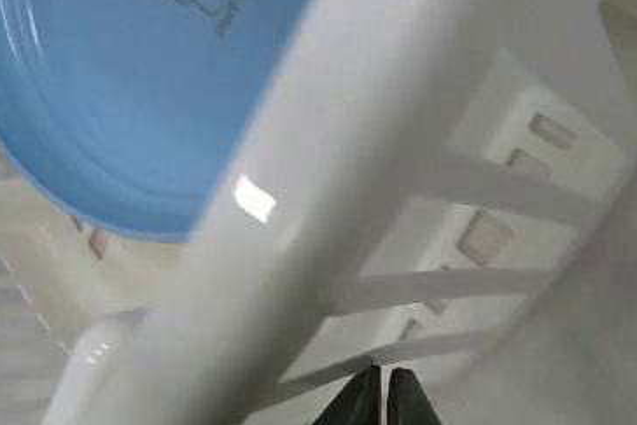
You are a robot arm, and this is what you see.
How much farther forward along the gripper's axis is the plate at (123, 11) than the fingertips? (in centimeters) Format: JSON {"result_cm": 16.8}
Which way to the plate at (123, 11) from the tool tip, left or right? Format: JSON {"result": "left"}
